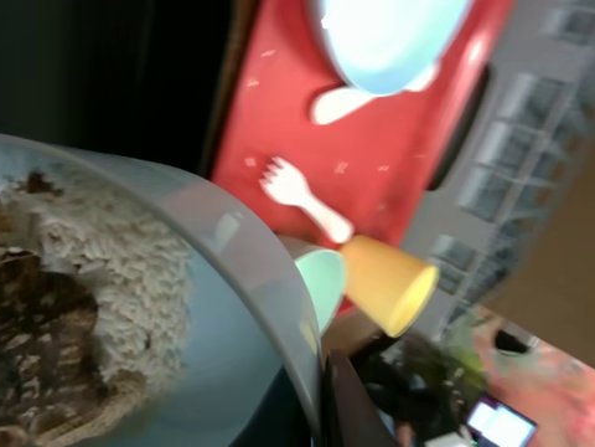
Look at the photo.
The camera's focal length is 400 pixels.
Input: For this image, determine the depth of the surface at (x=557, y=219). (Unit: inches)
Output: The depth is 33.6 inches.
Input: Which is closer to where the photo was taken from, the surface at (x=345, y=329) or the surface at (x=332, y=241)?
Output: the surface at (x=332, y=241)
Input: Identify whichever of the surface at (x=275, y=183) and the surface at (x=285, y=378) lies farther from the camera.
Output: That's the surface at (x=275, y=183).
